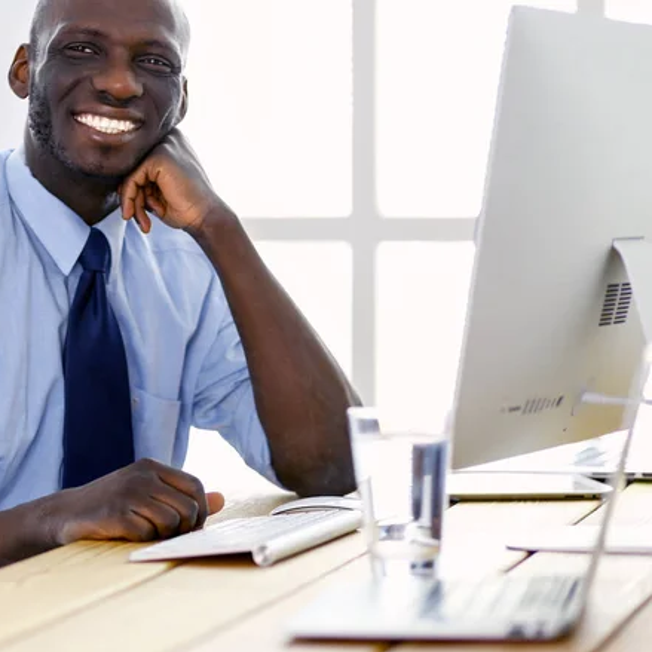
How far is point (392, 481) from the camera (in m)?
2.656
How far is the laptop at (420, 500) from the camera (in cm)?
252.3
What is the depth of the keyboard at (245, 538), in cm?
291.0
